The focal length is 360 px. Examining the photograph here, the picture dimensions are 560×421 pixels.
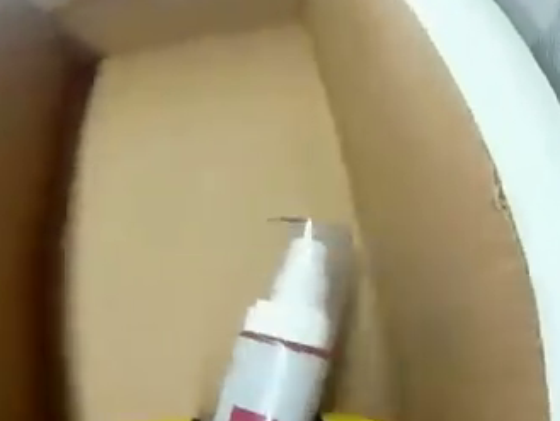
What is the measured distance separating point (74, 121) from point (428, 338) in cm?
19.4

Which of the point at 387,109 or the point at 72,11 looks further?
the point at 72,11

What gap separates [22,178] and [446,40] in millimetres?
251

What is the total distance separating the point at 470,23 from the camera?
0.680ft

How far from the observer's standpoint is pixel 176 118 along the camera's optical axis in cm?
16.8

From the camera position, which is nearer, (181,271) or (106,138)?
(181,271)

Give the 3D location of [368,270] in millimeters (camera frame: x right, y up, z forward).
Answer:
(35, -23, 138)

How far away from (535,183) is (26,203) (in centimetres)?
25.3

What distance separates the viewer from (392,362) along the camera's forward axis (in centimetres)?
12.0

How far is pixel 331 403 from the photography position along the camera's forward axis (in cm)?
11.8

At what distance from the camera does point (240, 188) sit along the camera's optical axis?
15.2cm

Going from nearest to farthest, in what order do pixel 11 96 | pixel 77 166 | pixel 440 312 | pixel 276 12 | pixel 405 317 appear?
pixel 440 312
pixel 405 317
pixel 11 96
pixel 77 166
pixel 276 12

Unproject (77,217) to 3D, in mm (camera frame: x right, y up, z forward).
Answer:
(-93, -1, 149)

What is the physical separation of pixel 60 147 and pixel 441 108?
0.585 ft

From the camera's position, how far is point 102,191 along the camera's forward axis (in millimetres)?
154

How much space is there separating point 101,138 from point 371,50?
13.5 cm

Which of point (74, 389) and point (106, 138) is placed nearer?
point (74, 389)

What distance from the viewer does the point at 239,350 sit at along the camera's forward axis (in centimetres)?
10.5

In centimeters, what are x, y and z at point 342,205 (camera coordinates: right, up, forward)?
(2.6, 0.3, 15.0)

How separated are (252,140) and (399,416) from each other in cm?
13.0

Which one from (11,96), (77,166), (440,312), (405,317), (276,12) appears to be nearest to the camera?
(440,312)

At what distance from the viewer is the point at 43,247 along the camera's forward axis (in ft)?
0.471

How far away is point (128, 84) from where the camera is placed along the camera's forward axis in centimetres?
18.0
